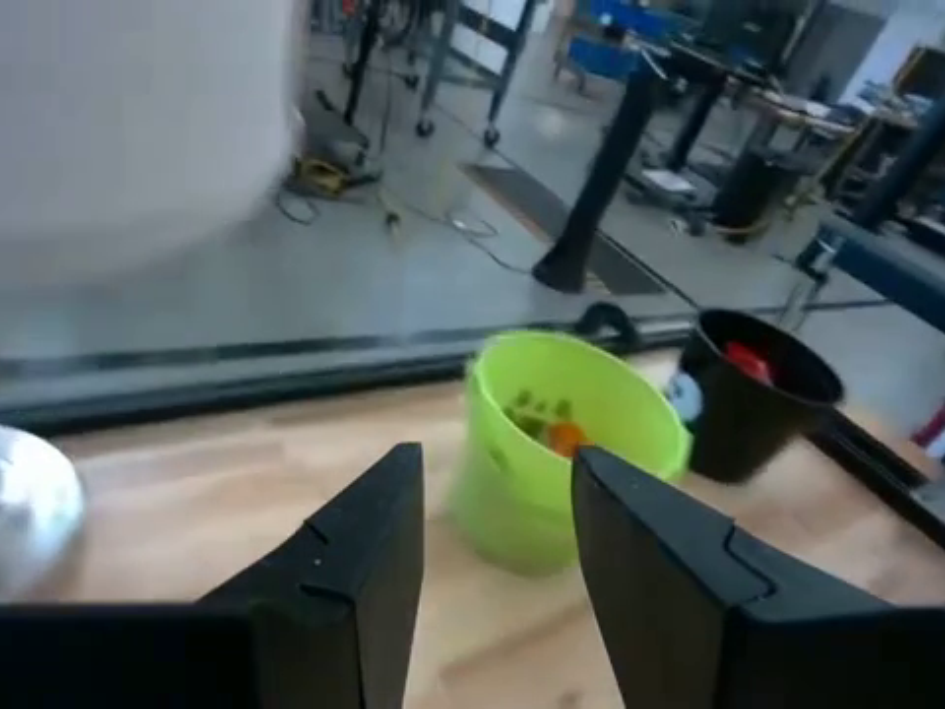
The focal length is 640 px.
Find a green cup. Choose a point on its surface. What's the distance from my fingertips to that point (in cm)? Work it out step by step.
Where the fingertips would meet: pixel (501, 472), depth ≈ 11.0 cm
Green cup: pixel (544, 377), depth ≈ 49.3 cm
Forward = object depth - fingertip depth = 49.3 - 11.0 = 38.3 cm
Right of the fingertips ≈ 6.8 cm
Down from the fingertips ≈ -0.6 cm
Distance = √(forward² + right² + down²) = √(38.3² + 6.8² + (-0.6)²) = 38.9 cm
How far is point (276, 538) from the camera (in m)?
0.402
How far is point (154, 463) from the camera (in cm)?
41.9
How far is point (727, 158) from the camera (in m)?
5.012
